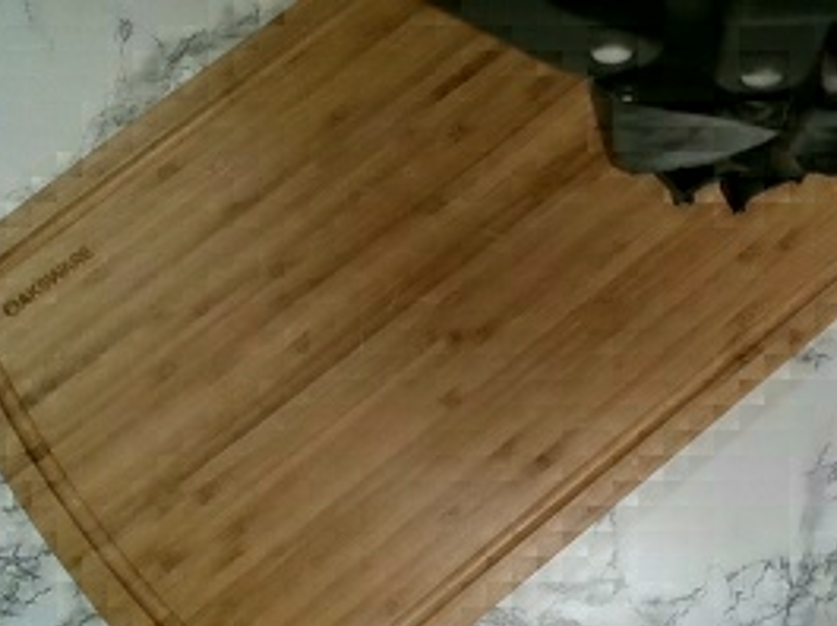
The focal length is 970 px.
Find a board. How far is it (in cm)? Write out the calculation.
Pixel: (374, 393)
Opposite edges: (215, 67), (591, 519)
Apparent size = √((591 - 215)² + (519 - 67)²) = 588 px
Real size ≈ 29.1 cm
Distance from the camera = focal length · real size / apparent size = 970 · 29.1 / 588 = 48.0 cm
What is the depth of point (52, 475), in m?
0.456
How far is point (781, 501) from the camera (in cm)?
47.4
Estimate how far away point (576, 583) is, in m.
0.466
